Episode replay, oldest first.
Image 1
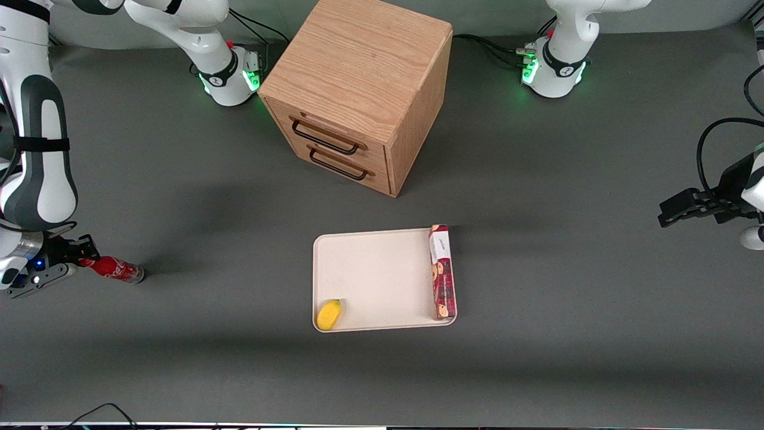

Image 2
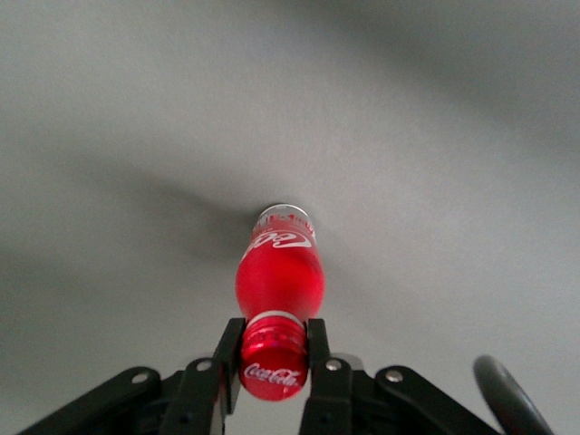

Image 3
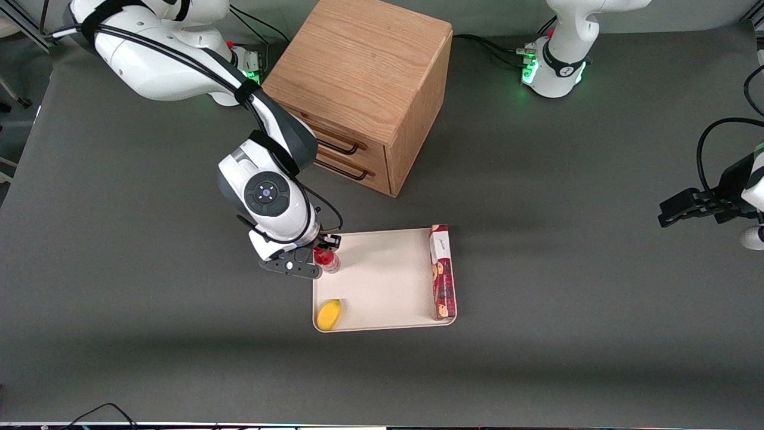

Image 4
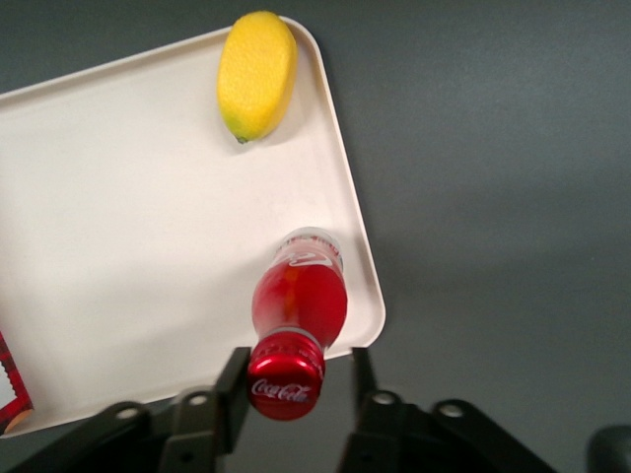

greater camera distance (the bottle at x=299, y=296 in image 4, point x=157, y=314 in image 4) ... Point x=157, y=314 in image 4
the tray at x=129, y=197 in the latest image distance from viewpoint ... 29.2 cm
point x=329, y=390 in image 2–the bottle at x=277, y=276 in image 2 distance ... 8.1 cm
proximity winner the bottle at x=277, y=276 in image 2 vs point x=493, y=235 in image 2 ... The bottle at x=277, y=276 in image 2
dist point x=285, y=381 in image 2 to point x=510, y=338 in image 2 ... 30.2 cm
